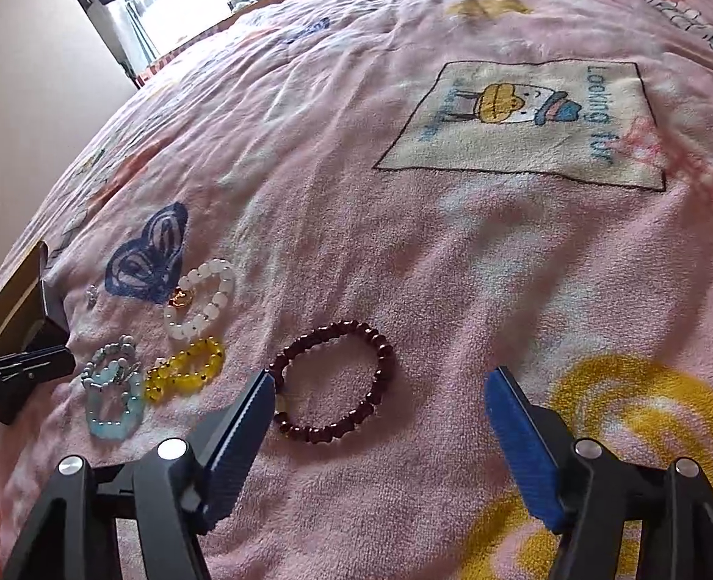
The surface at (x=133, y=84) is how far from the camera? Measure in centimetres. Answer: 178.1 cm
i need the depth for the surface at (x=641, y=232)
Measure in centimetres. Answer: 14.2 cm
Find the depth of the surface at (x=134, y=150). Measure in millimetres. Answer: 529 mm
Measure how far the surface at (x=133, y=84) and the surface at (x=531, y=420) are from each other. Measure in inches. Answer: 101.8 in
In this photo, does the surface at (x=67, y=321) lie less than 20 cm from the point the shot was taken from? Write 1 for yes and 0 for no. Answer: 0
